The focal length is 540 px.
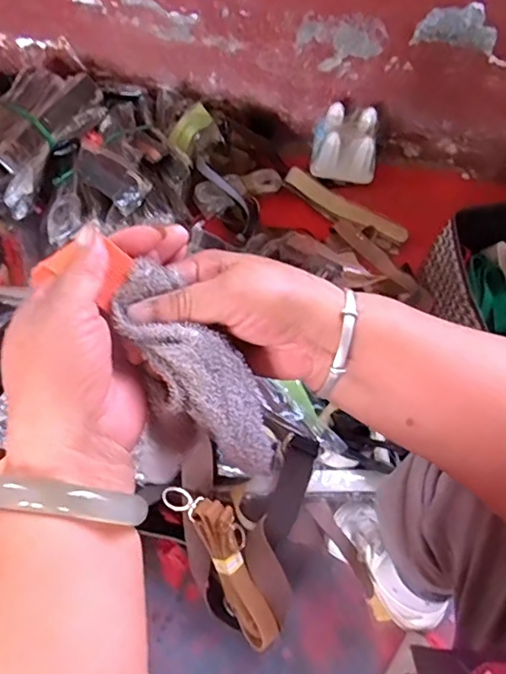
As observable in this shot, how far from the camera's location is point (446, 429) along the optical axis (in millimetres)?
302

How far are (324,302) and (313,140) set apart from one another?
0.892 meters

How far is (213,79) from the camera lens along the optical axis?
3.442 ft

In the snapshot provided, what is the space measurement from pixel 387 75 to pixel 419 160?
0.688 feet

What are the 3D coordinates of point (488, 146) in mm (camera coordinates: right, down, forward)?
(478, -386, 1100)

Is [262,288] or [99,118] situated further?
[99,118]

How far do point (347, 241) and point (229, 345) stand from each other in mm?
715

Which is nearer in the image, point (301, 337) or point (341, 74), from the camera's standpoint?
point (301, 337)

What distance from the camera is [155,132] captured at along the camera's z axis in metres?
0.958

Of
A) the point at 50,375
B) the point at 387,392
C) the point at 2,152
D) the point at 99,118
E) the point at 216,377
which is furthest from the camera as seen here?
the point at 99,118

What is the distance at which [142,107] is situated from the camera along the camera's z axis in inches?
40.32

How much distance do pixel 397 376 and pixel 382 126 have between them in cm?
93.5

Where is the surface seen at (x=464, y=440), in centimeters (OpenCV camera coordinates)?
(11.8, 5.8, 30.3)

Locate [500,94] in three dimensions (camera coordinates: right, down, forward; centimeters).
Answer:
(45.8, -44.8, 100.4)

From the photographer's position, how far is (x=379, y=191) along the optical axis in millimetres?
1078

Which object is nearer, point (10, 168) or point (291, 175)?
point (10, 168)

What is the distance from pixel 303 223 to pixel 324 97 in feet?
0.811

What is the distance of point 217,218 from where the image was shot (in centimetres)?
100.0

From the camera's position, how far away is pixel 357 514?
28.58 inches

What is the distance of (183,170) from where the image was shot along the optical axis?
0.933m

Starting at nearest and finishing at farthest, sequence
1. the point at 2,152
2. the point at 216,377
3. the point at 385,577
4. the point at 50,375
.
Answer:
1. the point at 50,375
2. the point at 216,377
3. the point at 385,577
4. the point at 2,152

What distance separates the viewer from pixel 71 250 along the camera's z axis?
0.907 feet

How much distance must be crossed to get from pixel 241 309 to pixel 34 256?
76.6cm
